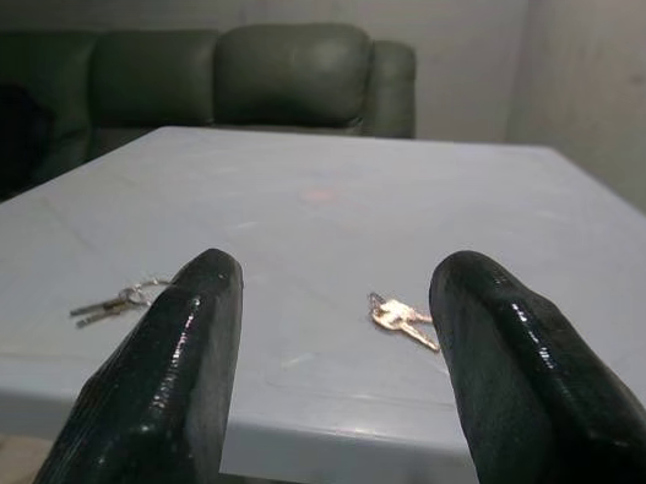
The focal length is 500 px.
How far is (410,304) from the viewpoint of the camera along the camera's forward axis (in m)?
0.379

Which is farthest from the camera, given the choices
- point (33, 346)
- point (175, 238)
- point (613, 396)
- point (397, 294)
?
point (175, 238)

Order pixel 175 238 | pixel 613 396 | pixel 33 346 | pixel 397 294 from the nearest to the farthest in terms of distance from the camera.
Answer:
pixel 613 396
pixel 33 346
pixel 397 294
pixel 175 238

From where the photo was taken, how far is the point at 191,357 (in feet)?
0.210

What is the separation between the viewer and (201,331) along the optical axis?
0.225ft

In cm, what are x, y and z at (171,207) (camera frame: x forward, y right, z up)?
(57.4, -17.8, 4.0)

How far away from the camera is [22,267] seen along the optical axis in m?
0.419

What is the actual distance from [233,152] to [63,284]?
509mm

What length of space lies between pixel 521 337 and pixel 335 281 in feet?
1.130

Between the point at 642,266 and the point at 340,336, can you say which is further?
the point at 642,266

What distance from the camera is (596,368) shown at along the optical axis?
6.5 centimetres

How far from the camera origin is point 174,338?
65 millimetres

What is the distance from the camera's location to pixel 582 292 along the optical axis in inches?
16.10

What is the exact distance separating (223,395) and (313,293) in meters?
0.316

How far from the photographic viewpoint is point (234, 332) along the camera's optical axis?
88 millimetres

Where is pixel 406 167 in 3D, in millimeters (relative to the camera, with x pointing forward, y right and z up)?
(837, 138, 125)

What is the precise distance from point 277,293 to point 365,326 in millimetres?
80

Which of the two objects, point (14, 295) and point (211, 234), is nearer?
point (14, 295)

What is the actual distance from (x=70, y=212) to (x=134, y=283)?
8.47 inches

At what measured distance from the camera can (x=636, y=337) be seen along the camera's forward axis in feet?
1.142

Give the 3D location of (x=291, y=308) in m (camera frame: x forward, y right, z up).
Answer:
(0.372, -0.024, -0.050)

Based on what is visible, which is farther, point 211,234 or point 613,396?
point 211,234

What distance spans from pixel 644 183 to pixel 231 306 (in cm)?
99.9
